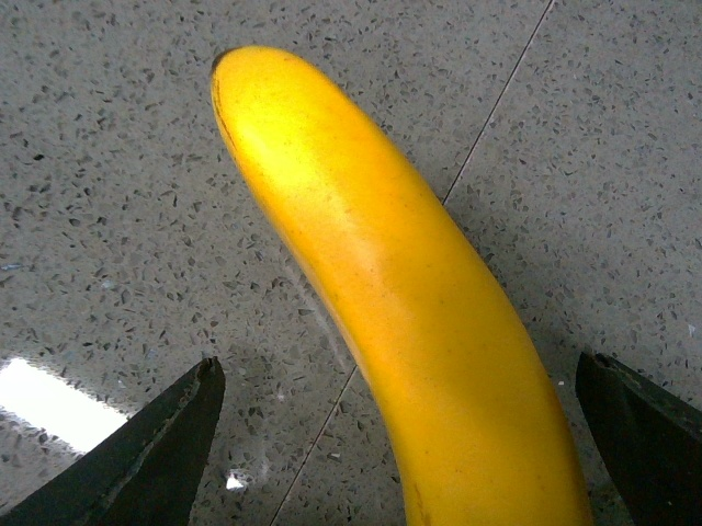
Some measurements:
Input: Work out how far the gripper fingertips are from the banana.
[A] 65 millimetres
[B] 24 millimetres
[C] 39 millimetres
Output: B
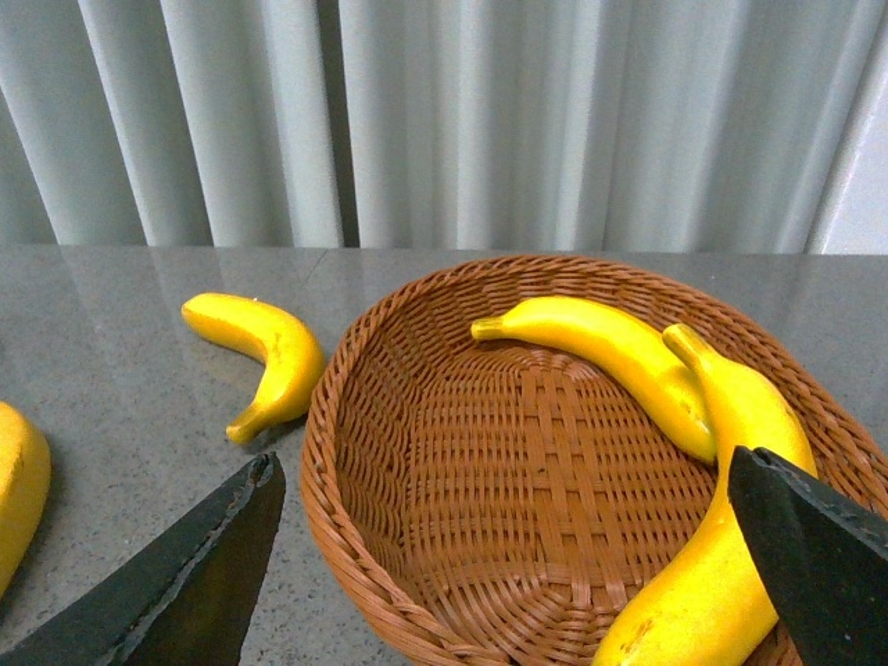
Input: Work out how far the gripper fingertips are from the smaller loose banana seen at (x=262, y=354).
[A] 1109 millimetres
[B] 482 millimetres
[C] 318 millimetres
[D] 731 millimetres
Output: C
